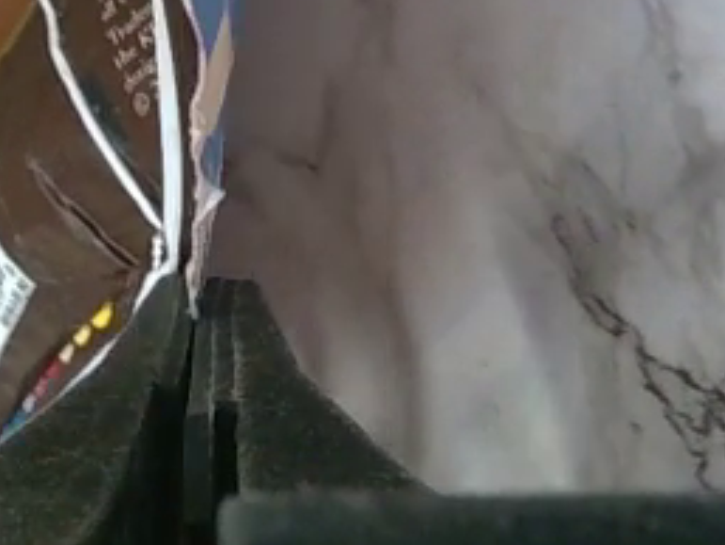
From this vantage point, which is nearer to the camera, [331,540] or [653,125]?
[331,540]

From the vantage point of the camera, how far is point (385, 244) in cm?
20.0

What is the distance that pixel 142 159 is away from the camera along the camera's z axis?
16.3 cm

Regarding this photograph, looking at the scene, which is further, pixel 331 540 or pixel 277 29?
pixel 277 29

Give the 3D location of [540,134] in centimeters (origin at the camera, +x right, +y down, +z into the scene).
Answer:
(2.8, -2.3, 18.2)

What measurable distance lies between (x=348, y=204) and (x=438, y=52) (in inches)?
1.28

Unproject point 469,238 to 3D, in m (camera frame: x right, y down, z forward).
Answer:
(0.018, -0.006, 0.189)

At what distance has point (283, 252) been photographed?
0.21 m

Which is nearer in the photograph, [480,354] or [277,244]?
[480,354]

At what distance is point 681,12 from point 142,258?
0.291ft

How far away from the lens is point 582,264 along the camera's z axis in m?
0.18

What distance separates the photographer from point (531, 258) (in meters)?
0.18

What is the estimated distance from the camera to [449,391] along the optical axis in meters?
0.19

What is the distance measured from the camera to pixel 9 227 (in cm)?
17.9

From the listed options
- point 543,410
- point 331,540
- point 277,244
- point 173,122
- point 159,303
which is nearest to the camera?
point 331,540

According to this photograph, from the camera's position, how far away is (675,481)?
0.17 meters

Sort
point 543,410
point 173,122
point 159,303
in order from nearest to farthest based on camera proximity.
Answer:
1. point 159,303
2. point 173,122
3. point 543,410

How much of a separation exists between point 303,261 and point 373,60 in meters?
0.04

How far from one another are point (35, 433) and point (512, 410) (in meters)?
0.11

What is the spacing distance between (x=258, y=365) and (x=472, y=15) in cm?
10.3

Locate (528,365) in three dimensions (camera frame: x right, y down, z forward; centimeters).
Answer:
(2.6, 1.4, 18.1)

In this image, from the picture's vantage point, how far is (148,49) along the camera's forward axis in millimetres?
159
